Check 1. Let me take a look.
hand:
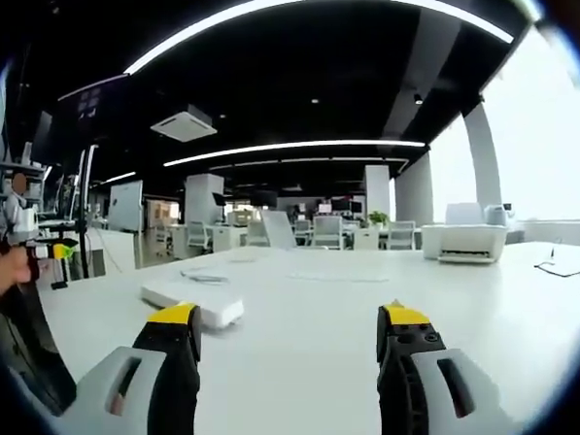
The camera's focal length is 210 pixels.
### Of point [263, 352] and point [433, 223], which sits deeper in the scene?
Point [433, 223]

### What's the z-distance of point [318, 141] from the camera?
~4.005 meters

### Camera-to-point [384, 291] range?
~0.436 meters

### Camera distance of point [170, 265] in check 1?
~0.635 meters

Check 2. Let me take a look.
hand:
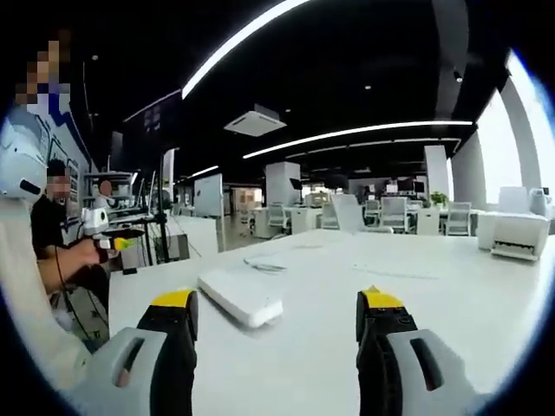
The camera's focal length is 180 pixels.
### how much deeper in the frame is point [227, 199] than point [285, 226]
~1.188 meters

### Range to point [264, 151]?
~4.729 meters

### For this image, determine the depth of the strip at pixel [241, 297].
~0.280 meters

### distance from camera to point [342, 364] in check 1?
~0.190 meters

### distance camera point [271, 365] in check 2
~0.165 meters

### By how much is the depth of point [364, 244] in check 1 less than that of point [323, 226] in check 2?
0.627 meters

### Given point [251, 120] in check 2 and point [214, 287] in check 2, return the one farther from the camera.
Point [251, 120] in check 2

